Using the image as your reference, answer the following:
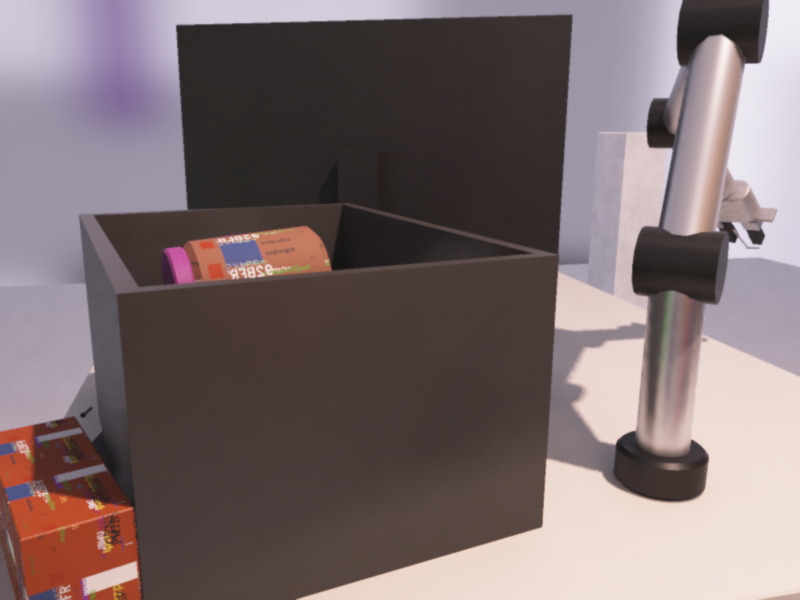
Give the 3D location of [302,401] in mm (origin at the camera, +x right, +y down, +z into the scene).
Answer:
(-61, 64, 447)

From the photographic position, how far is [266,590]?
46.4 cm

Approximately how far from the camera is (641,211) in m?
2.091

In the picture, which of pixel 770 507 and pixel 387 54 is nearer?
pixel 770 507

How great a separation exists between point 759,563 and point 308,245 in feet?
1.373

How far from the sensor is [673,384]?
1.954ft

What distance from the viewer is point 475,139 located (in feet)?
3.059

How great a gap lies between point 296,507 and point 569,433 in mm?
371

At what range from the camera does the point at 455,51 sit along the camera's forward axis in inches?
35.94

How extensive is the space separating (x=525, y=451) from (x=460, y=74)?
55.6 cm

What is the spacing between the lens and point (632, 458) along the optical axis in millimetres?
614

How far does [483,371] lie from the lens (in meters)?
0.506

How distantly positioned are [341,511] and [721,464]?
39.8cm

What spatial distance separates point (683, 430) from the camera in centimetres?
60.6

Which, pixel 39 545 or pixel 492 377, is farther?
pixel 492 377

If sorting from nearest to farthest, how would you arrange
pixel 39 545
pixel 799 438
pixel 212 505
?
1. pixel 39 545
2. pixel 212 505
3. pixel 799 438

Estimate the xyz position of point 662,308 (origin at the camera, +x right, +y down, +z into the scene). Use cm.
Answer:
(21.8, 0.7, 58.8)
